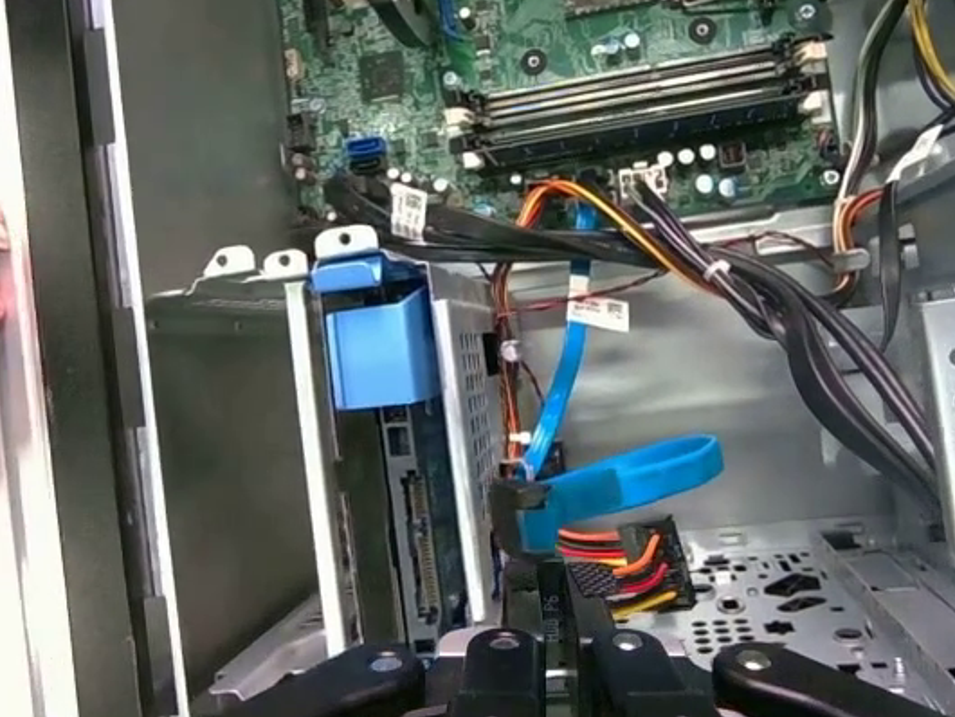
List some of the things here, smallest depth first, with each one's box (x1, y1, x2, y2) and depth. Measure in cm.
- blue plastic drive caddy: [312, 252, 441, 411], 18.8 cm
- silver metal bracket: [209, 596, 330, 701], 22.7 cm

